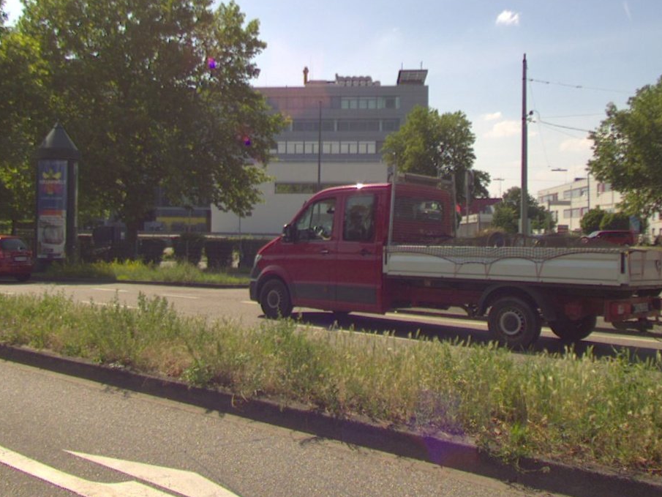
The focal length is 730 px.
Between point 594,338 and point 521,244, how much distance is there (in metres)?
1.50

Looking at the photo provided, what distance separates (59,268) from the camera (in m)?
24.0

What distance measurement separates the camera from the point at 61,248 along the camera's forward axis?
82.7 feet

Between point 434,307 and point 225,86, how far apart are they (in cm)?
2669

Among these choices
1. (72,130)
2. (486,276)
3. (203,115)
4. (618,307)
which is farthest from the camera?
(203,115)

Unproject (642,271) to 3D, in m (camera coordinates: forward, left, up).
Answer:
(8.65, -3.54, -0.25)

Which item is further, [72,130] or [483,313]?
[72,130]

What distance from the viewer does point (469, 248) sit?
455 inches

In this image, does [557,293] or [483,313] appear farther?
[483,313]

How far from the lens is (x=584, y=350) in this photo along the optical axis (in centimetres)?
915

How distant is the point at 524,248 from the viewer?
31.5 ft

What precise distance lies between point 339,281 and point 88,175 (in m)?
24.3

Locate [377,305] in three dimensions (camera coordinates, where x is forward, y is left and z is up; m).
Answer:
(11.25, -0.69, -0.84)

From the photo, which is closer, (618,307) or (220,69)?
(618,307)

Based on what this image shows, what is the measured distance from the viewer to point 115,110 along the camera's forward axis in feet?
103

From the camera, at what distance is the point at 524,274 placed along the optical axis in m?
9.58

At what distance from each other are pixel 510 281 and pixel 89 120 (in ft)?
103

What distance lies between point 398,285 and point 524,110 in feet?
93.1

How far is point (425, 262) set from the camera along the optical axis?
1069cm

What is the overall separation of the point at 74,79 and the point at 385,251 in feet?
88.4

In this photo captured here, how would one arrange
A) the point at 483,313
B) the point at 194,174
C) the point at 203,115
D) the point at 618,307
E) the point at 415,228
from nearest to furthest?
the point at 618,307
the point at 415,228
the point at 483,313
the point at 194,174
the point at 203,115

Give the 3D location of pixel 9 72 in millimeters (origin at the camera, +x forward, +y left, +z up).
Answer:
(28581, 13100, 6930)

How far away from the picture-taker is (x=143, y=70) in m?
33.1
